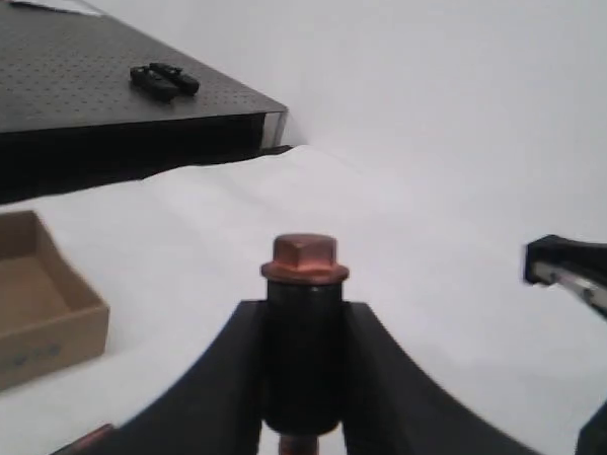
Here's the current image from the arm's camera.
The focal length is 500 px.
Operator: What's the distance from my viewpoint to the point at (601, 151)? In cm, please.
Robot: 58.6 centimeters
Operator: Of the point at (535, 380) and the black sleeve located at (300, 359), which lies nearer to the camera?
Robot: the black sleeve located at (300, 359)
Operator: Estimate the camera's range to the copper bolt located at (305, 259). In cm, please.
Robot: 10.4 centimeters
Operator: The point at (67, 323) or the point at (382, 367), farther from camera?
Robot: the point at (67, 323)
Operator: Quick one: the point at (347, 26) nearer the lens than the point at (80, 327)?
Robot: no
